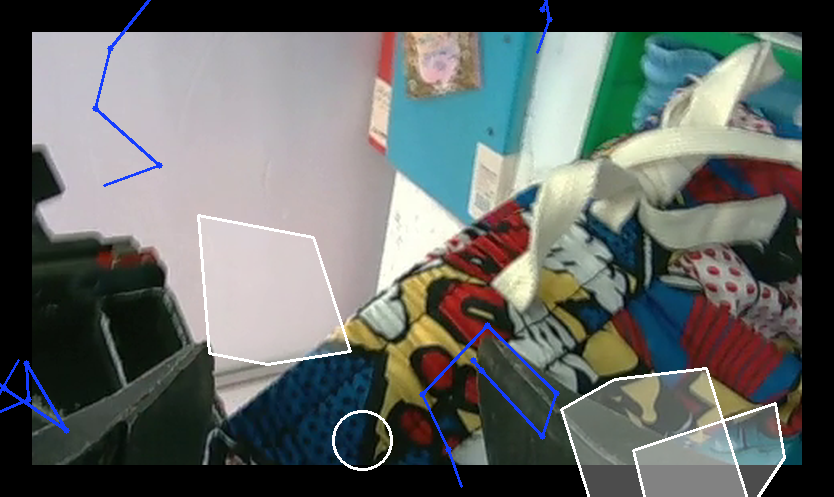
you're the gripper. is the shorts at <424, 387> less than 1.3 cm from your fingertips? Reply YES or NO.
NO
